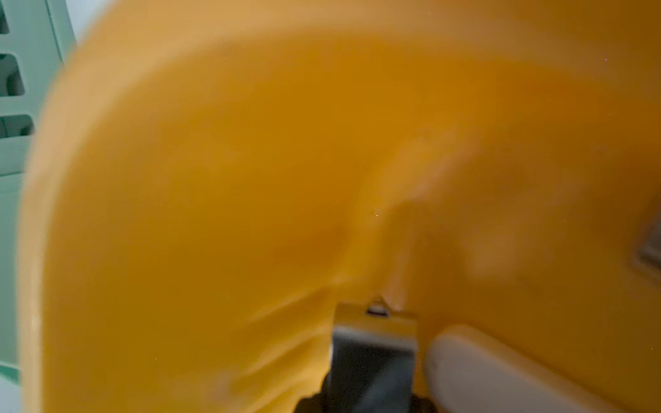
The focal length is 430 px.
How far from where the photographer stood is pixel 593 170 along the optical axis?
6.6 cm

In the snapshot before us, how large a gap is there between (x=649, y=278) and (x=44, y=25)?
196mm

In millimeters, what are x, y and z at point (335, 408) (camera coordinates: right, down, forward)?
(1, 34, 81)

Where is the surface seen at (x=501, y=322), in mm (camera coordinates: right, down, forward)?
(33, 20, 81)

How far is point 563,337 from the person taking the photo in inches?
2.99

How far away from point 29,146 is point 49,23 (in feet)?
0.145

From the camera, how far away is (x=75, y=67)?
0.505ft

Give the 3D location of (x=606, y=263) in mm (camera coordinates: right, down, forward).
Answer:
(45, 9, 69)

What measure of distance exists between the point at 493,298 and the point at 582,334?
0.051 ft

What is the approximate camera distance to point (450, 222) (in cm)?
8.1

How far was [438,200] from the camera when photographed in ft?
0.264

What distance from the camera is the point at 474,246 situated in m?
0.080

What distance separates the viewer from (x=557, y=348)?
7.7 centimetres

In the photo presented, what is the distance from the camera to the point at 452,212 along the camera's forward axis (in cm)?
8.0

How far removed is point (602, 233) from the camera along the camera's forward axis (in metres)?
0.068
